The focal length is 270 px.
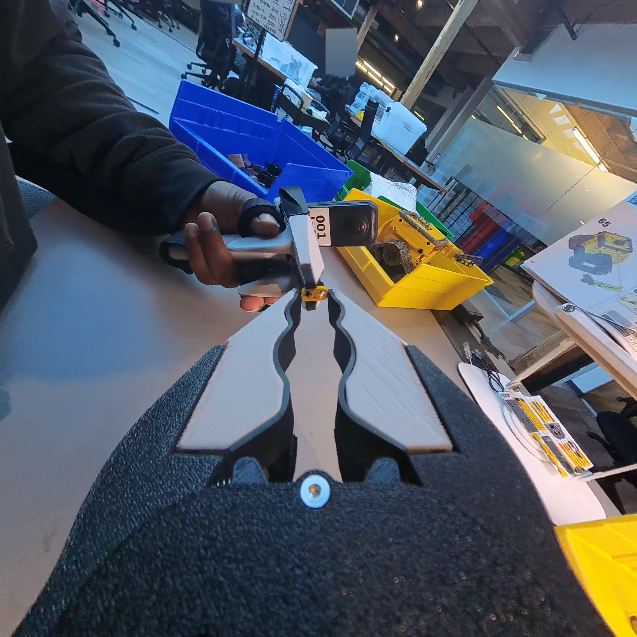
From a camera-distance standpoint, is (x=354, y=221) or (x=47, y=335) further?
(x=354, y=221)

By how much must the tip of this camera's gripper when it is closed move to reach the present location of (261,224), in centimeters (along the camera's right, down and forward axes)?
(-3.9, -5.0, 3.2)

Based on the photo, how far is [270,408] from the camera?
7.2 cm

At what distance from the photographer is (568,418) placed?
2.39 meters

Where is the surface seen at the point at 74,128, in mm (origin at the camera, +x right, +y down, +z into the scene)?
(-222, -172, 243)

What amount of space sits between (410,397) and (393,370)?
0.036 ft

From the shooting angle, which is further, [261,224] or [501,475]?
[261,224]

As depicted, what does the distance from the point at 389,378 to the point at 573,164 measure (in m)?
5.33

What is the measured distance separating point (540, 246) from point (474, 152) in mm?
2301

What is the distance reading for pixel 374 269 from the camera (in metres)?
0.43

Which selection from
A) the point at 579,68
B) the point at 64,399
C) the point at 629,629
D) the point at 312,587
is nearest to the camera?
the point at 312,587

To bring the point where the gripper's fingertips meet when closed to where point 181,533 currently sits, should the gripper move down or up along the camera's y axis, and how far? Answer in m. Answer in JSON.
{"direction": "down", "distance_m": 0.051}

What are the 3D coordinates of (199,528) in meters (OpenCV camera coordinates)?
(-0.021, 0.036, 0.047)

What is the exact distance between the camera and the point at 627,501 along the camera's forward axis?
1.84 meters

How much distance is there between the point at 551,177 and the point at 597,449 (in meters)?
3.59

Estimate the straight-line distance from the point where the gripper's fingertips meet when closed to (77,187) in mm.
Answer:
283

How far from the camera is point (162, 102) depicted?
2438mm

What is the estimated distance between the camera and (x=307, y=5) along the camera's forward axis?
15.729 feet

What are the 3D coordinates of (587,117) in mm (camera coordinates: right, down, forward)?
(3682, -2754, 3664)

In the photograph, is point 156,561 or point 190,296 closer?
point 156,561

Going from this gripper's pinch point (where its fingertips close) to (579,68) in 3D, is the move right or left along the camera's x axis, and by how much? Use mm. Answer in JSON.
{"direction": "right", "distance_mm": 3471}

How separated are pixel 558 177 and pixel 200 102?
16.688 feet

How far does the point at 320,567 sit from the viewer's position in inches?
1.66

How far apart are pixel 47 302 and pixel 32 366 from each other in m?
0.06

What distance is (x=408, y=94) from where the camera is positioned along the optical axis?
4.54 metres

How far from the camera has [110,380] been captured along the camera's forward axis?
0.18 metres

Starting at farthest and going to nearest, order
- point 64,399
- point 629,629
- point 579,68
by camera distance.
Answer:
point 579,68, point 629,629, point 64,399
